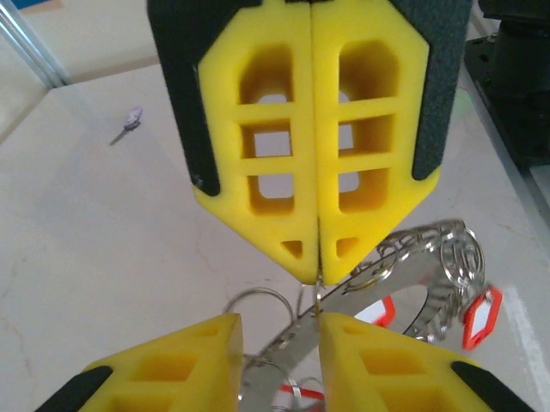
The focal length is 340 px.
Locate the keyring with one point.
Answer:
[430,266]

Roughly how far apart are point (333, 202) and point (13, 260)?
42.8 centimetres

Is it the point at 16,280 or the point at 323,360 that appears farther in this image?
the point at 16,280

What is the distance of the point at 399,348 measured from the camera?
0.232ft

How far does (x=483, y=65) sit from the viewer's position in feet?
1.17

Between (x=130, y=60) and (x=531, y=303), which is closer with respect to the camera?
(x=531, y=303)

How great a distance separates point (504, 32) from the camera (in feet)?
0.93

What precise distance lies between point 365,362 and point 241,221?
39 millimetres

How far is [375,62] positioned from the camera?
64 millimetres

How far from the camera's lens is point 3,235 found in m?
0.41

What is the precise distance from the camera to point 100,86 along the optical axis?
62.7cm

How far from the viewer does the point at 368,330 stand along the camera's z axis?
78mm

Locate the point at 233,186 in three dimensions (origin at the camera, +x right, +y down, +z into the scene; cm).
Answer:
(-0.9, -0.4, 7.0)

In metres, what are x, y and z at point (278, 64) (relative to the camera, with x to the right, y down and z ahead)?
(0.000, -0.027, 0.064)

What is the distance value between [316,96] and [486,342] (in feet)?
0.69

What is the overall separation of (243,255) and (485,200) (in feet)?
0.66

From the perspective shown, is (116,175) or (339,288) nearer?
(339,288)

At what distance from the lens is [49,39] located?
67.2 cm
